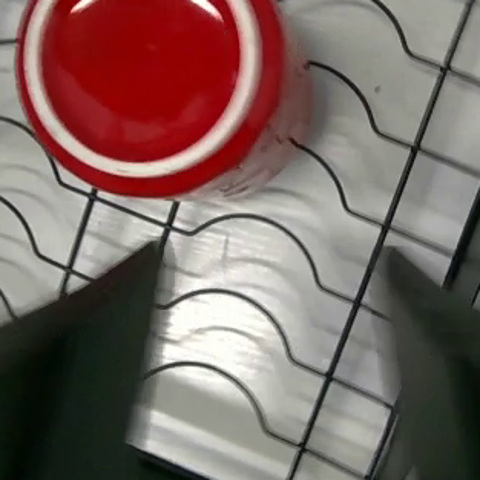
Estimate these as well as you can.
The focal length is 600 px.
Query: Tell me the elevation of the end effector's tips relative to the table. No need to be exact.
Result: about 13 centimetres
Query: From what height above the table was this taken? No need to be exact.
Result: about 28 centimetres
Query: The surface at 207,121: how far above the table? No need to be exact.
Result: about 11 centimetres
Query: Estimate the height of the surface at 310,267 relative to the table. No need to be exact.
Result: about 0 centimetres
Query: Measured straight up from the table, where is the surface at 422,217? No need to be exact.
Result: about 0 centimetres
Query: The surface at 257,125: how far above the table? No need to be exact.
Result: about 10 centimetres
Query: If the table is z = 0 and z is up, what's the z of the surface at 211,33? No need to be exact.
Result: about 11 centimetres
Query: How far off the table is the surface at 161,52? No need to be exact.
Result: about 11 centimetres
